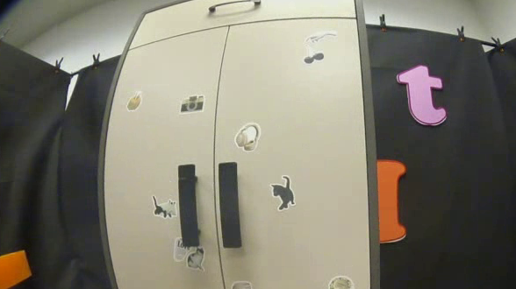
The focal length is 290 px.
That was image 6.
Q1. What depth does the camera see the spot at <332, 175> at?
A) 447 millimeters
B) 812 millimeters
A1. A) 447 millimeters

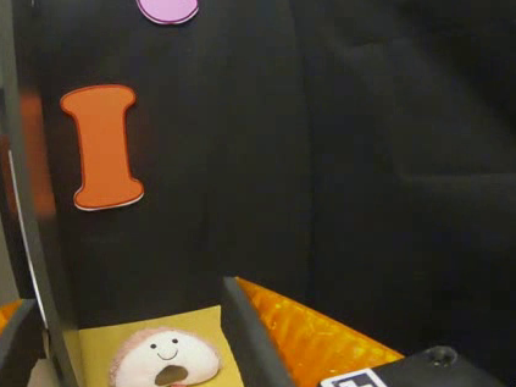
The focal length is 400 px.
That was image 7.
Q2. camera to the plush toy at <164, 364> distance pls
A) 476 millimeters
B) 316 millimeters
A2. B) 316 millimeters

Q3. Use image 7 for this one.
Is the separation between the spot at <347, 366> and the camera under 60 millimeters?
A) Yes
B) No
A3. B) No

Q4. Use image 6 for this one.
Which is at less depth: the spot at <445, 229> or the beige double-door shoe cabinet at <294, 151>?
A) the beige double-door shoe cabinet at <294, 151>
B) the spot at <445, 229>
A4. A) the beige double-door shoe cabinet at <294, 151>

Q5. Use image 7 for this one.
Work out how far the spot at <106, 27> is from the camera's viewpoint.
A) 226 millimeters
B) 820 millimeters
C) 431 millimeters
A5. C) 431 millimeters

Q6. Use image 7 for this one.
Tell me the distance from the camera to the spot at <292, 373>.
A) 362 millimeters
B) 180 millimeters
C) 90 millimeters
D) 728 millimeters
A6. C) 90 millimeters

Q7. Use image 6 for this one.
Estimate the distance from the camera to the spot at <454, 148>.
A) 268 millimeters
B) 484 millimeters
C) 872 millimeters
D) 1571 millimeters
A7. C) 872 millimeters

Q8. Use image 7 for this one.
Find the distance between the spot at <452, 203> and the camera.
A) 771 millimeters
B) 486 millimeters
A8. B) 486 millimeters

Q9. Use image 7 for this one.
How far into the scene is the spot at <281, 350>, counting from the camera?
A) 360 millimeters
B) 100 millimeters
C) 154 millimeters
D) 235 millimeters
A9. B) 100 millimeters

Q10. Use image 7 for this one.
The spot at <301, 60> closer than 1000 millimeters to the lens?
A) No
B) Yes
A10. B) Yes

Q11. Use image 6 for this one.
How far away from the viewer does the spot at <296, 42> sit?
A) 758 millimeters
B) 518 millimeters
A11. B) 518 millimeters

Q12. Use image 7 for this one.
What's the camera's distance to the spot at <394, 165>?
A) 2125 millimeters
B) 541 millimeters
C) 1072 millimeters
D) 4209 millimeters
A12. B) 541 millimeters

